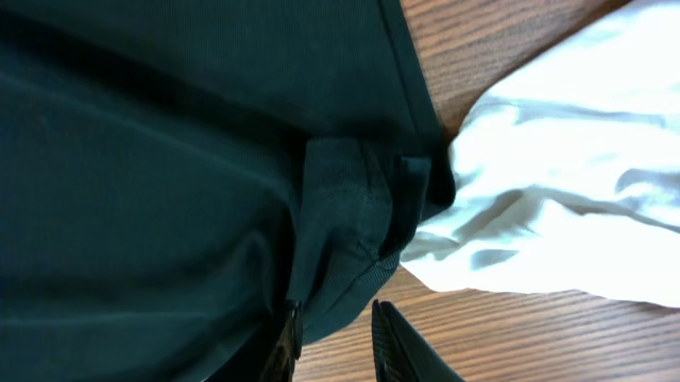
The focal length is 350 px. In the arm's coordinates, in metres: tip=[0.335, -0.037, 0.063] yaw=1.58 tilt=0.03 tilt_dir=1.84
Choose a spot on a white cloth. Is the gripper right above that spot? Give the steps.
White cloth: at (560, 222)
Where the gripper would land: (333, 232)
Gap right in the image ≈ 0.088 m
Gap up in the image ≈ 0.004 m
Image right, in the arm's axes = (cos(yaw), sin(yaw)) = (cos(1.58), sin(1.58)) = (-0.009, 1.000)
Image up, in the arm's axes = (-sin(yaw), cos(yaw)) = (-1.000, -0.009)
Move = gap right × image right + gap up × image up = 0.088 × (-0.009, 1.000) + 0.004 × (-1.000, -0.009) = (-0.005, 0.088) m
New position = tip + move = (0.335, -0.037) + (-0.005, 0.088) = (0.330, 0.051) m
Length of the move = √((-0.005)² + 0.088²) = 0.088 m
Lined up (within 0.02 m)? 0.088 ≥ 0.02, so no
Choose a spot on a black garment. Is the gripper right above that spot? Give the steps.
Black garment: at (225, 175)
Where the gripper would land: (333, 232)
Gap right in the image ≈ -0.049 m
Gap up in the image ≈ 0.011 m
Image right, in the arm's axes = (cos(yaw), sin(yaw)) = (cos(1.58), sin(1.58)) = (-0.009, 1.000)
Image up, in the arm's axes = (-sin(yaw), cos(yaw)) = (-1.000, -0.009)
Move = gap right × image right + gap up × image up = -0.049 × (-0.009, 1.000) + 0.011 × (-1.000, -0.009) = (-0.011, -0.049) m
New position = tip + move = (0.335, -0.037) + (-0.011, -0.049) = (0.324, -0.086) m
Length of the move = √((-0.011)² + (-0.049)²) = 0.050 m
Lined up (within 0.02 m)? 0.050 ≥ 0.02, so no
